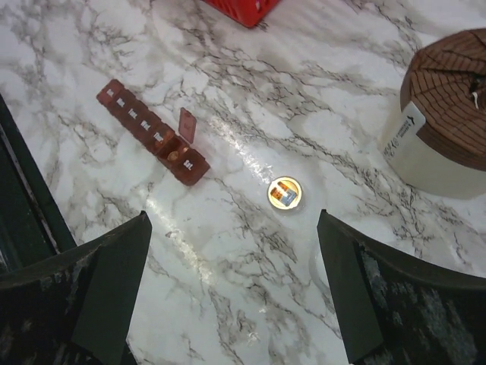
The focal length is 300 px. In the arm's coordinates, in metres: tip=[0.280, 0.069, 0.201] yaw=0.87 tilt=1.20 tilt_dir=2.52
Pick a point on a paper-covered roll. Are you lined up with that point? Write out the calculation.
Paper-covered roll: at (434, 148)
Where the gripper would land if lowered vertically: (274, 255)
Offset right in the image: about 0.139 m
Offset up in the image: about 0.069 m
Image right, in the arm's axes = (cos(yaw), sin(yaw)) = (cos(0.87), sin(0.87)) = (0.645, 0.764)
Image up, in the arm's axes = (-sin(yaw), cos(yaw)) = (-0.764, 0.645)
Move = offset right * image right + offset up * image up = 0.139 * (0.645, 0.764) + 0.069 * (-0.764, 0.645) = (0.037, 0.151) m
Target = tip + move = (0.280, 0.069) + (0.037, 0.151) = (0.317, 0.220) m
Distance to move = sqrt(0.037^2 + 0.151^2) = 0.155 m
Lined up (within 0.02 m)? 0.155 >= 0.02, so no
